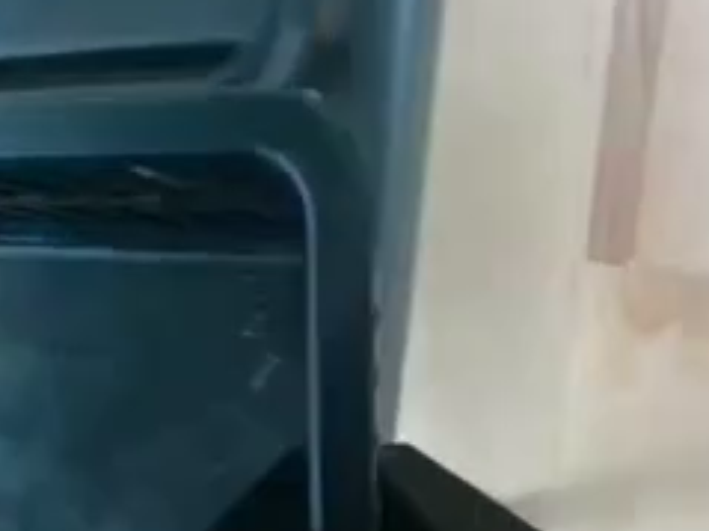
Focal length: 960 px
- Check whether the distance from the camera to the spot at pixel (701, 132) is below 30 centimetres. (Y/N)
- Y
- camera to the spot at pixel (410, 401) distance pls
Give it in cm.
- ~26.5 centimetres
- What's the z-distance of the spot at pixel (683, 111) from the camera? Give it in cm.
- ~24.1 centimetres
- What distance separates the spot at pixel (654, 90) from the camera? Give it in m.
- ~0.243 metres
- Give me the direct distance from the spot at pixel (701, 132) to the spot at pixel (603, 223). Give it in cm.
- ~3.1 centimetres
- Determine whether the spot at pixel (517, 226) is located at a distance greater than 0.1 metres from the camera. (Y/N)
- Y
